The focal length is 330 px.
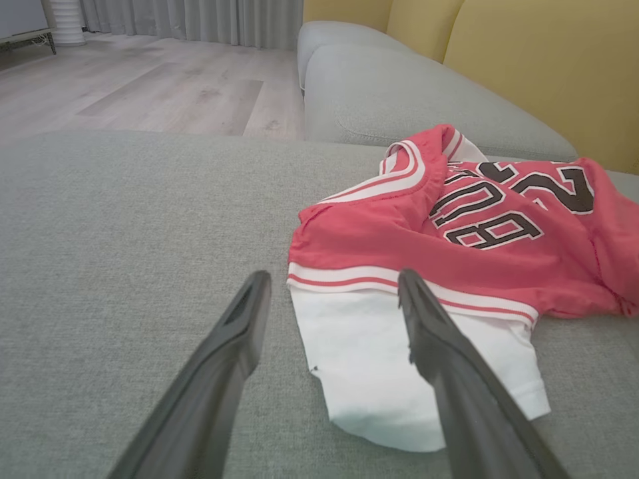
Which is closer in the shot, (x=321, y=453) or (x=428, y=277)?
(x=321, y=453)

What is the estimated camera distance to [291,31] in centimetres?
323.7

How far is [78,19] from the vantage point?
2572 mm

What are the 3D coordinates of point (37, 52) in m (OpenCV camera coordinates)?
(-1.989, -1.325, 2.316)

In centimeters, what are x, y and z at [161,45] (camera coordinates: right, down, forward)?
(-135.1, -166.2, 285.4)

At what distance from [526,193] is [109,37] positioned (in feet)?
12.733

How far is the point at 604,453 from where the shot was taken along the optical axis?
5.90 inches

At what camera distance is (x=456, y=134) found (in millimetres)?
335

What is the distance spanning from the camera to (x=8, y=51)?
7.411 ft

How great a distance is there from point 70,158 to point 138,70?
87.95 inches

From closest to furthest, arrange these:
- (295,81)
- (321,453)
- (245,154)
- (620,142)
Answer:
(321,453) < (245,154) < (620,142) < (295,81)

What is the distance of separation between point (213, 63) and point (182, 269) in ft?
8.983

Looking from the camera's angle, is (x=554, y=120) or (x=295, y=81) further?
(x=295, y=81)

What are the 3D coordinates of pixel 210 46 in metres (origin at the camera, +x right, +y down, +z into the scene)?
(-1.004, -1.779, 3.068)

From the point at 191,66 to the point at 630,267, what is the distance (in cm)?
268.0

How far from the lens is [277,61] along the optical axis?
2770 mm

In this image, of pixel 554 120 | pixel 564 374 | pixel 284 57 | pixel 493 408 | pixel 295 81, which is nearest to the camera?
pixel 493 408

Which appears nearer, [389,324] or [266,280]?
[266,280]

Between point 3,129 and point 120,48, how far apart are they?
175.3 cm

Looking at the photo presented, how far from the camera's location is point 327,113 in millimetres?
729

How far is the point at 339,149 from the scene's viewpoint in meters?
0.410

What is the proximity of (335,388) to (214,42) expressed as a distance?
3799 mm

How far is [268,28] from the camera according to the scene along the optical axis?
321.6 centimetres
